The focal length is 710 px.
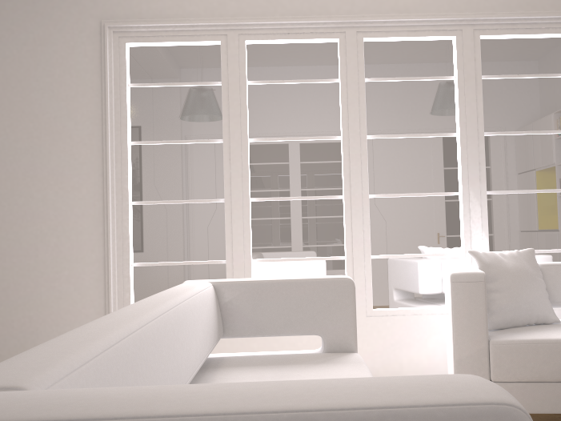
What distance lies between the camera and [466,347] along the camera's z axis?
3540 millimetres

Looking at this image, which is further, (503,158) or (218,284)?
(503,158)

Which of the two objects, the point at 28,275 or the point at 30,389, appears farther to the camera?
the point at 28,275

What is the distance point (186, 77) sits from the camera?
4.84m

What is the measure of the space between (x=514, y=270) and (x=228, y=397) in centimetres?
335

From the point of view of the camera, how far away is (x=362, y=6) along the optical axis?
15.7 ft

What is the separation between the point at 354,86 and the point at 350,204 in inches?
31.6

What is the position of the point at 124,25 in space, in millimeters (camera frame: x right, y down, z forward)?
(-1037, -1235, 4770)

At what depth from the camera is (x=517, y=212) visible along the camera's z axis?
4768 millimetres

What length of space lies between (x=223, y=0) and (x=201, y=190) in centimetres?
130

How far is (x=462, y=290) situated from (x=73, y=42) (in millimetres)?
3035

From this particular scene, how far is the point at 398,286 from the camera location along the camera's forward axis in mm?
4762

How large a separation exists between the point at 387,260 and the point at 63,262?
2.15 metres

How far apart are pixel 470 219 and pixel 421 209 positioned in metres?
0.33

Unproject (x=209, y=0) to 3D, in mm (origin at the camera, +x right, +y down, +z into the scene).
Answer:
(-479, -1419, 4803)

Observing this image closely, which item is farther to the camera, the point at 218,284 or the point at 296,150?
the point at 296,150

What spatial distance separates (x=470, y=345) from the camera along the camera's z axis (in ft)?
11.6

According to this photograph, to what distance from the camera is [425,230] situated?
4.77 metres

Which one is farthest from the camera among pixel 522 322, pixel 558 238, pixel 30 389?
pixel 558 238

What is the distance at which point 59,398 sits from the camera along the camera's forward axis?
91cm

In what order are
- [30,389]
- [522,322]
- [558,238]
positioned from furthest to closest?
[558,238] > [522,322] > [30,389]

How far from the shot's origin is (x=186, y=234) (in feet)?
15.7

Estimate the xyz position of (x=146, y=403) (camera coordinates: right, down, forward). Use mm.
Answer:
(-162, 234, 872)
